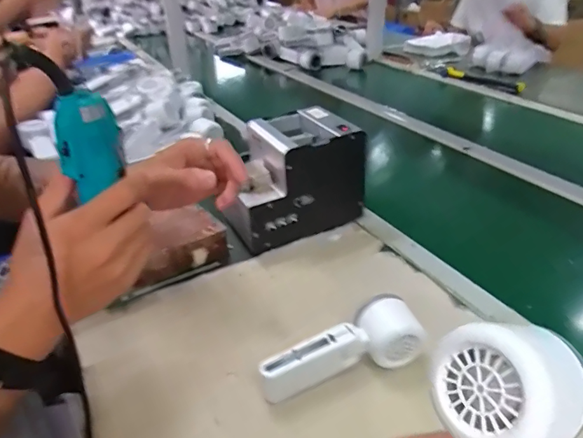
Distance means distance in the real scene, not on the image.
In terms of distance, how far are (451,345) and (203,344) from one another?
33.6 centimetres

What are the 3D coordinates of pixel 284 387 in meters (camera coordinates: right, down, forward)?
(-0.007, 0.164, 0.448)

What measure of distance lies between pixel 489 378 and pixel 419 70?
4.203ft

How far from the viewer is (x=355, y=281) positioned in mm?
577

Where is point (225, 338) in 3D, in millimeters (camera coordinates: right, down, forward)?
(-73, 132, 508)

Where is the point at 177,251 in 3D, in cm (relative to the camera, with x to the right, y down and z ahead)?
(-14.8, 4.2, 59.7)

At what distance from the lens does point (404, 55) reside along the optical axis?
1.491 metres

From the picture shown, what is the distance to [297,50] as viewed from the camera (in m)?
1.536

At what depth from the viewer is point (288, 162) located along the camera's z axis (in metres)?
0.578

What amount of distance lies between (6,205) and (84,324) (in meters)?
0.209

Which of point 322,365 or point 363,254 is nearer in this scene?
point 322,365

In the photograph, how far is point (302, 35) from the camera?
1.521 metres

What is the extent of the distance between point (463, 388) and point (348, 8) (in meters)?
2.109

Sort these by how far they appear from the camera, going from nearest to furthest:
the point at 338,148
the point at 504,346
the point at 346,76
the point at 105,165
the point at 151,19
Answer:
the point at 504,346
the point at 105,165
the point at 338,148
the point at 346,76
the point at 151,19

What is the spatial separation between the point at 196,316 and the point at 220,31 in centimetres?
169.4

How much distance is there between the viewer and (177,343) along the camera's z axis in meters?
0.502

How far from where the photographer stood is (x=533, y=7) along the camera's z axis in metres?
1.569

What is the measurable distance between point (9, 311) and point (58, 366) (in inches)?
13.40

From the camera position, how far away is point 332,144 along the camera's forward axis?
59.3 centimetres

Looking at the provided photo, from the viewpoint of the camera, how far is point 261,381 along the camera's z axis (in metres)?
0.457

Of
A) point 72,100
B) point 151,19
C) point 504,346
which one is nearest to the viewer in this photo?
point 504,346

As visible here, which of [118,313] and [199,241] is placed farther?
[199,241]

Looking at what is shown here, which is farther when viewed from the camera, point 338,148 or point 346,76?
point 346,76
